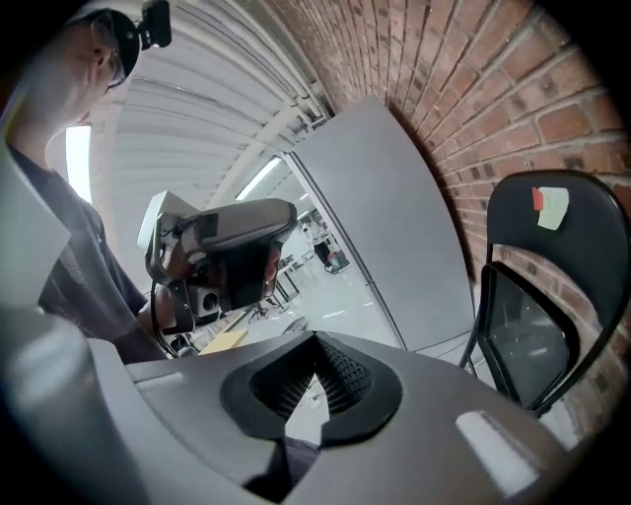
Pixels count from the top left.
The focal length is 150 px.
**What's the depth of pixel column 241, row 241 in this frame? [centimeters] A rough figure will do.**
~11cm

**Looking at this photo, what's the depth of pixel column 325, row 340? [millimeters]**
~87mm

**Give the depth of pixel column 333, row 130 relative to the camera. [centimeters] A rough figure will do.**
~58cm

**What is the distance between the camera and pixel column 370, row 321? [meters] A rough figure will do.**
~1.42m

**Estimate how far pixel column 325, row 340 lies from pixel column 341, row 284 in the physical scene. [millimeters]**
~2670mm

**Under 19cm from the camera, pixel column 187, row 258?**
yes

